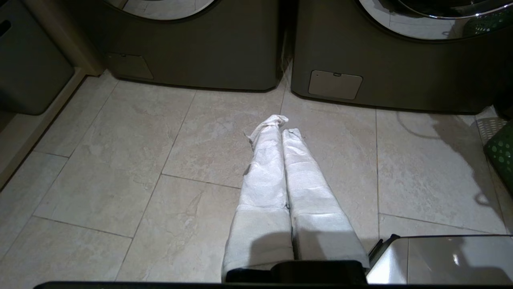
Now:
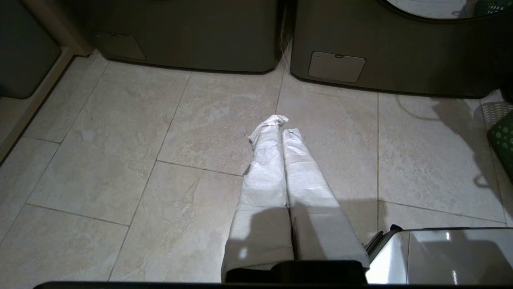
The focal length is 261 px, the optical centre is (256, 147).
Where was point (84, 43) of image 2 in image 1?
[96, 64]
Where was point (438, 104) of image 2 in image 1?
[434, 120]
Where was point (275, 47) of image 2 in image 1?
[276, 67]
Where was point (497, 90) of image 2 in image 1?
[491, 107]
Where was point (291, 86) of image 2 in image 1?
[292, 104]
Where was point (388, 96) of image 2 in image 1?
[386, 113]
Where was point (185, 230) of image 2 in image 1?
[187, 242]
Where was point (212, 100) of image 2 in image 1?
[216, 116]
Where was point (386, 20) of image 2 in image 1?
[380, 41]
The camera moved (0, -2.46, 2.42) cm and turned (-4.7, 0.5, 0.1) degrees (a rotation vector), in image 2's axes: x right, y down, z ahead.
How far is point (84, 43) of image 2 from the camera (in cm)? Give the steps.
Same point in image 1: (96, 64)
Lens distortion: small
Corrected for the turn = (96, 64) rotated by (4.7, -0.5, -0.1) degrees = (88, 39)
Shift in x = 88 − 84 = 4 px, too small to triangulate
Depth ≈ 101.9 cm
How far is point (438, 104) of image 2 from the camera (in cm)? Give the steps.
Same point in image 1: (434, 120)
Lens distortion: small
Corrected for the turn = (434, 120) rotated by (4.7, -0.5, -0.1) degrees = (433, 98)
Shift in y = 98 − 104 = -6 px, too small to triangulate
Depth ≈ 89.7 cm
